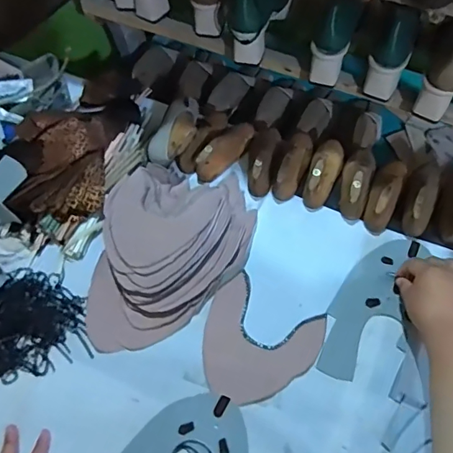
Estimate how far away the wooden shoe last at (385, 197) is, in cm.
73.5
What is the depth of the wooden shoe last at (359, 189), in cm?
75.2
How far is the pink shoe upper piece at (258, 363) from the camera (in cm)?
64.5
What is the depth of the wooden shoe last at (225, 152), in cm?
79.5
